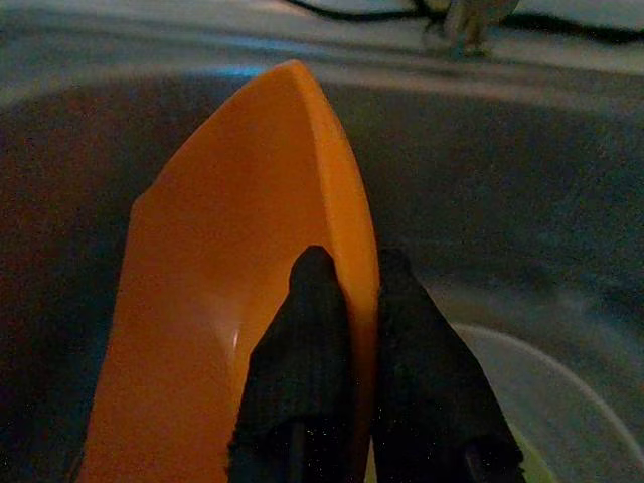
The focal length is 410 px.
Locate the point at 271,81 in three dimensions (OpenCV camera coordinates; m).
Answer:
(-0.015, -0.051, 0.130)

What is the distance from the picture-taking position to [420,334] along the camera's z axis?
65mm

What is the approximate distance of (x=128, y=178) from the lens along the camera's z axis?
0.207m

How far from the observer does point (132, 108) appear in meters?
0.198

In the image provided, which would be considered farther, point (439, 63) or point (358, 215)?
point (439, 63)

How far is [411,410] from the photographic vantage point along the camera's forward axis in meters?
0.060

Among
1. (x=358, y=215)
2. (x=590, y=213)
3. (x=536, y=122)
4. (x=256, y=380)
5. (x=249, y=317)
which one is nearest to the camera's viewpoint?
(x=256, y=380)

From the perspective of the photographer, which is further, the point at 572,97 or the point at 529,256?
the point at 529,256

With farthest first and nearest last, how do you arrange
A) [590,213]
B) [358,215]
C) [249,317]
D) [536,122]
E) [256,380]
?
[590,213] → [536,122] → [249,317] → [358,215] → [256,380]

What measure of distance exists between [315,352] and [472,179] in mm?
234

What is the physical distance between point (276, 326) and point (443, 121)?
0.674 feet

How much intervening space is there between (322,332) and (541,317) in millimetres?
319

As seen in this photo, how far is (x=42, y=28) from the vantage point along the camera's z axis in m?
0.210

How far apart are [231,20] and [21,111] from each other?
0.129 meters

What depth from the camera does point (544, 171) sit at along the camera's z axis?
26.0 cm

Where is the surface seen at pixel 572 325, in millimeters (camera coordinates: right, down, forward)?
(205, 70, 323)

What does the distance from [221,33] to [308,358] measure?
0.732 feet

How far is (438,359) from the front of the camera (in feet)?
0.201

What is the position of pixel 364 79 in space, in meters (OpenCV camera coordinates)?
(0.026, -0.088, 0.223)

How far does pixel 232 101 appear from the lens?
0.163 m

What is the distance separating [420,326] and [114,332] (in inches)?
8.07

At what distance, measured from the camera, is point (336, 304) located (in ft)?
0.230

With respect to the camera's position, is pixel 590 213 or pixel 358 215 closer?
pixel 358 215
